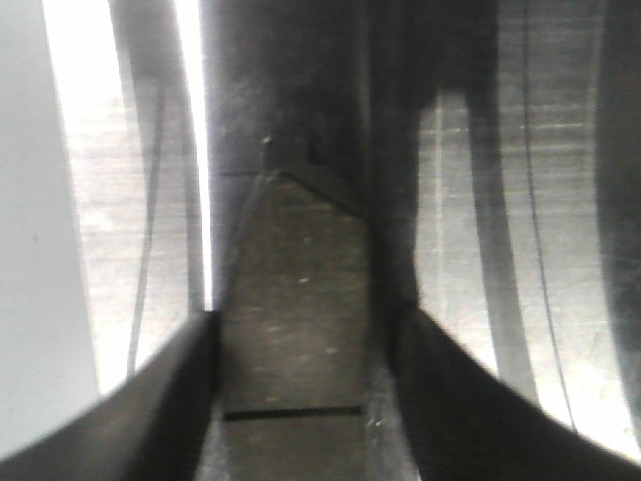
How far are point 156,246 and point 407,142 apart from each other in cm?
6.5

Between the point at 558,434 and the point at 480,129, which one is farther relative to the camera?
the point at 480,129

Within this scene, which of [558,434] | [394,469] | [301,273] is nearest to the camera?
[558,434]

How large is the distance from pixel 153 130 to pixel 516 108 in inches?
3.27

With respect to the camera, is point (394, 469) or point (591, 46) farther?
point (394, 469)

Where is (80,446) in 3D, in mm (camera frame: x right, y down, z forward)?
(-31, 26, 66)

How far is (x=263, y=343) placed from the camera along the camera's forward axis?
0.11 metres

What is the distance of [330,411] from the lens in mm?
113

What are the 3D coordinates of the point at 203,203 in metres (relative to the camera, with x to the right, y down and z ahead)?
(-0.027, -0.009, 0.118)

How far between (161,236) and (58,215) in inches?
1.27

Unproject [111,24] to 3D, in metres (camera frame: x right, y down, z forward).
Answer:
(-0.046, -0.048, 0.111)

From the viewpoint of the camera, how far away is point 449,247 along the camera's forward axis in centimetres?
12.3

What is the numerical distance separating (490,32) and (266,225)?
0.07m

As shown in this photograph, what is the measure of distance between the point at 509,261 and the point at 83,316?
4.39 inches

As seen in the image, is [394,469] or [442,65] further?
[394,469]

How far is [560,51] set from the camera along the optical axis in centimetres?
11.3

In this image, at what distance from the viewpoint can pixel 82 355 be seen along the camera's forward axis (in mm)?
141

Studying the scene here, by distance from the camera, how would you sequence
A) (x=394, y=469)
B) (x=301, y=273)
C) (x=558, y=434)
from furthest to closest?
(x=394, y=469)
(x=301, y=273)
(x=558, y=434)

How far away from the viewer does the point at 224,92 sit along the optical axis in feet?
0.37

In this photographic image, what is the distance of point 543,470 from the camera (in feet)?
0.22

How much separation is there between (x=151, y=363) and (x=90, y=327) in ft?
0.16

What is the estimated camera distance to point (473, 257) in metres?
0.12

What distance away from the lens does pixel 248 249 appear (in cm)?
10.5
